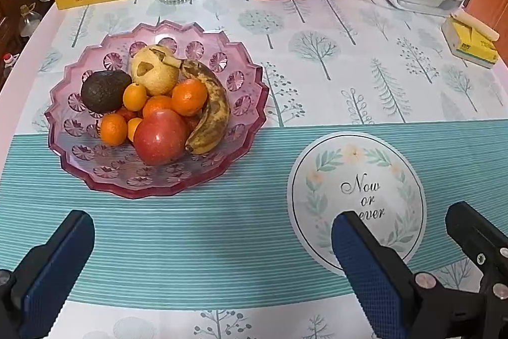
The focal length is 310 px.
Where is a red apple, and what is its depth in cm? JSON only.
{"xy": [159, 141], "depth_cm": 32.8}
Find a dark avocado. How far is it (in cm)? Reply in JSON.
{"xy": [101, 94], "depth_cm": 36.7}
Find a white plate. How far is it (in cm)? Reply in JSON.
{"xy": [349, 171], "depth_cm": 37.8}
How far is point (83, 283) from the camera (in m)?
0.301
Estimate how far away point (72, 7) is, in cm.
61.5
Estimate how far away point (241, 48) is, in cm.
40.7
